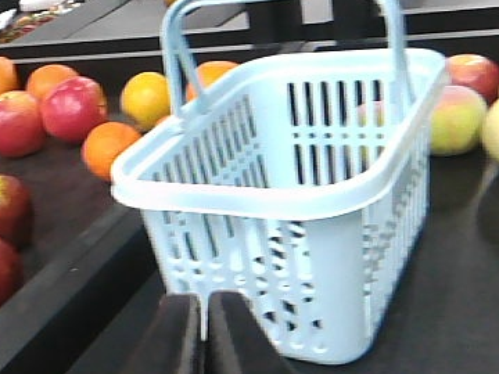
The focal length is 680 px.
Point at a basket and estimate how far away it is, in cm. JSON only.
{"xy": [289, 158], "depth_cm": 69.4}
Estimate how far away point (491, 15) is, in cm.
93.9
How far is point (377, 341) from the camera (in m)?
0.500
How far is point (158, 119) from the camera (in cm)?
95.4
